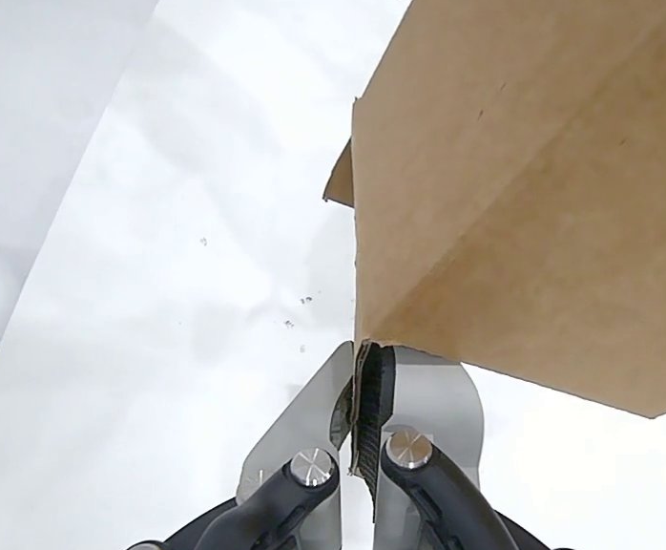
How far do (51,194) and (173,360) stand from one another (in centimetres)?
84.9

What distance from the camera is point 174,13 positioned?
1.341 feet

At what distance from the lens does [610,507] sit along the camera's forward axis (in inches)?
10.76

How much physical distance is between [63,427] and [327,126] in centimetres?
27.7

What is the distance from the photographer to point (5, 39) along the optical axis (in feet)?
3.686

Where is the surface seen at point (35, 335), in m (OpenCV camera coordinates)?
(-0.168, 0.036, 0.265)

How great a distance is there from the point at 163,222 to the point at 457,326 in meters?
0.266

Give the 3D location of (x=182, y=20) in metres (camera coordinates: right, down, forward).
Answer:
(-0.125, -0.203, 0.407)

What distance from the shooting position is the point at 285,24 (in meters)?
0.430

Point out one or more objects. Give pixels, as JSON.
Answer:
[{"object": "carton", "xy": [652, 126]}]

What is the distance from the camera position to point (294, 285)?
311 millimetres

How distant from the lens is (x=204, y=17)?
16.29 inches

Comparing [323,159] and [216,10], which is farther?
[216,10]

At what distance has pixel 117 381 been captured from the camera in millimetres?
261

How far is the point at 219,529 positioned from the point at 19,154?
3.717 ft

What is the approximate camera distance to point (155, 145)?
34.3 cm

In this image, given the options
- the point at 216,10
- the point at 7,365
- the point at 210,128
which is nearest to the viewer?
the point at 7,365

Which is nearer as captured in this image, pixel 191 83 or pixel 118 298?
pixel 118 298
